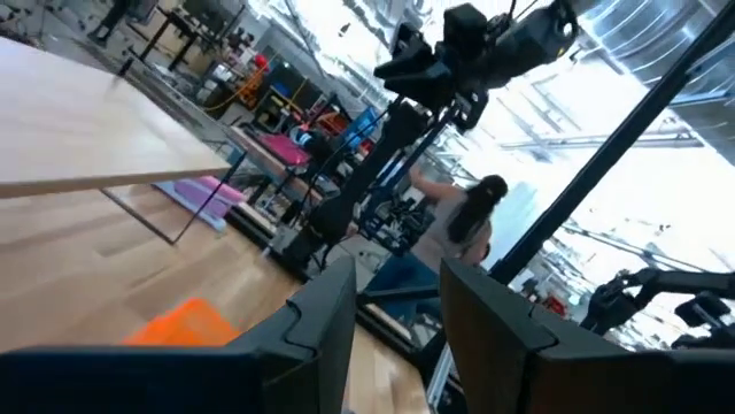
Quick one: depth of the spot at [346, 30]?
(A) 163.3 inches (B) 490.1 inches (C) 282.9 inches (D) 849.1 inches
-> (A)
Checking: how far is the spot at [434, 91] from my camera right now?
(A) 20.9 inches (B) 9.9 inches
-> (A)
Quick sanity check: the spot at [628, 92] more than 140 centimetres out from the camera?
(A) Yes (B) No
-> (A)
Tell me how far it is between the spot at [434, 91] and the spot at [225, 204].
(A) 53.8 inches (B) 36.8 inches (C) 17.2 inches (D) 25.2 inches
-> (C)
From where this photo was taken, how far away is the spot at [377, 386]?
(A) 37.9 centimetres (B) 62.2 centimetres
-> (B)
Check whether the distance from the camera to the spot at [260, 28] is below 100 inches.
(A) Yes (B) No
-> (B)
